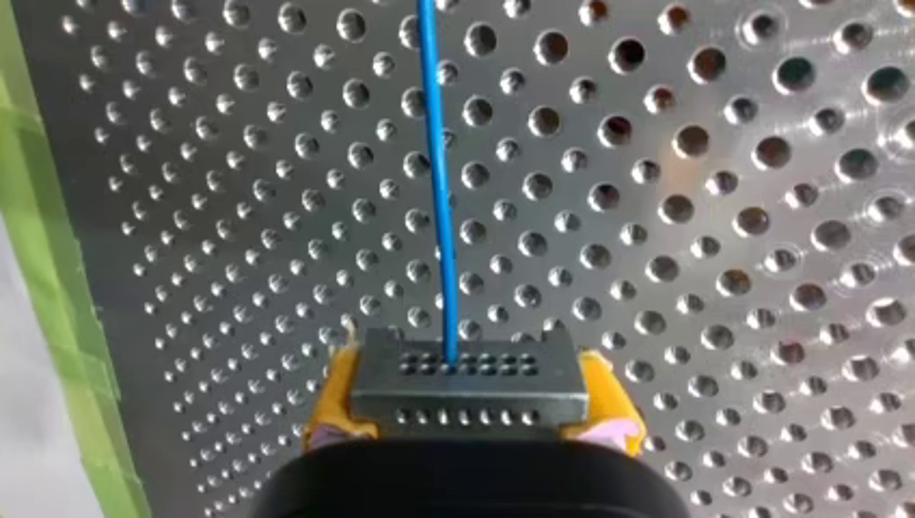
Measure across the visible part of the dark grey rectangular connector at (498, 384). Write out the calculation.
Physical span: about 4.0 cm
Edges: (354, 384), (583, 384)
Apparent span = 583 - 354 = 229 px
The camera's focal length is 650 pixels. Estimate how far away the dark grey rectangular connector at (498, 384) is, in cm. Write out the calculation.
Depth = focal length * physical span / apparent span = 650 * 4.0 / 229 = 11.4 cm
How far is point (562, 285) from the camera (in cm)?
21.3
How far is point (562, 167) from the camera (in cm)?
19.2
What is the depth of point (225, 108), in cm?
22.5
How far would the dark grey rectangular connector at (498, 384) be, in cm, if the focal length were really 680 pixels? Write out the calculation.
Depth = focal length * physical span / apparent span = 680 * 4.0 / 229 = 11.9 cm
